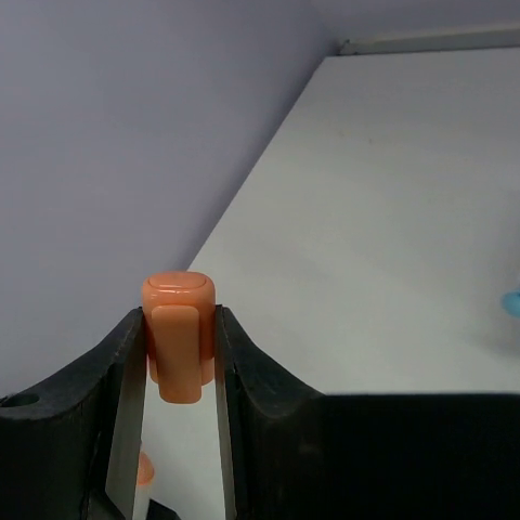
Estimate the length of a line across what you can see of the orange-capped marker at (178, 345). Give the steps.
Real size ≈ 4.4 cm
Edge pixels: (178, 272), (178, 402)
Size in pixels = 402 - 272 = 130 px
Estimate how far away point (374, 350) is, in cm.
42.4
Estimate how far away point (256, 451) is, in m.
0.05
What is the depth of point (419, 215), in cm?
45.6
